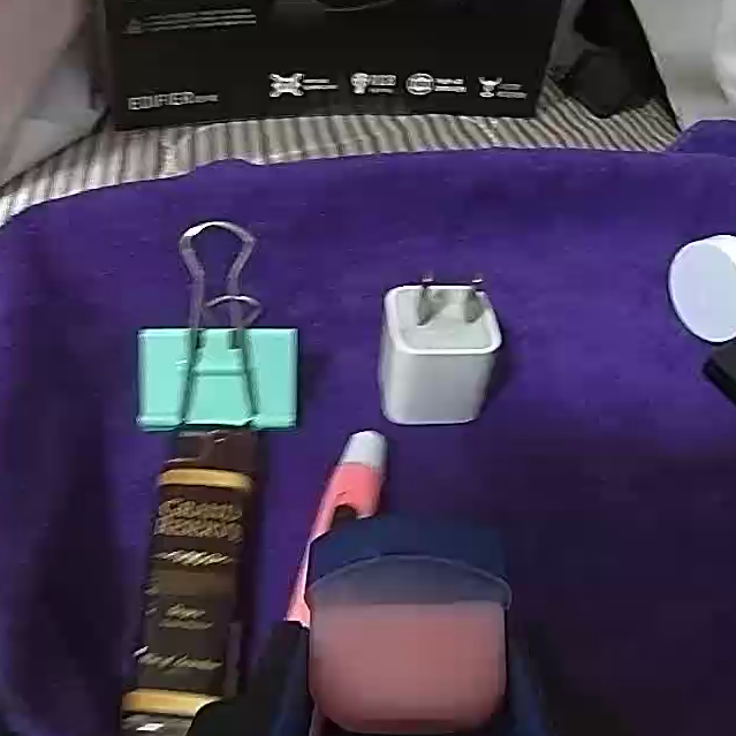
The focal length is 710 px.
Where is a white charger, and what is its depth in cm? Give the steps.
Location: (439, 346)
Endpoints: (439, 286), (439, 424)
Span in pixels = 424 − 286 = 138 px
Real span ≈ 3.7 cm
Depth = focal length × real span / span in pixels = 710 × 3.7 / 138 = 19.0 cm
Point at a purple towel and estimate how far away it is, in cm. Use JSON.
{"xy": [682, 569], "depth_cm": 17.6}
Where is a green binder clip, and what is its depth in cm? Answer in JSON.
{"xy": [196, 377], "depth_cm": 17.8}
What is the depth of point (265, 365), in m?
0.181
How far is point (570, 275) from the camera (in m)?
0.240
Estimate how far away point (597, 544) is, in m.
0.178
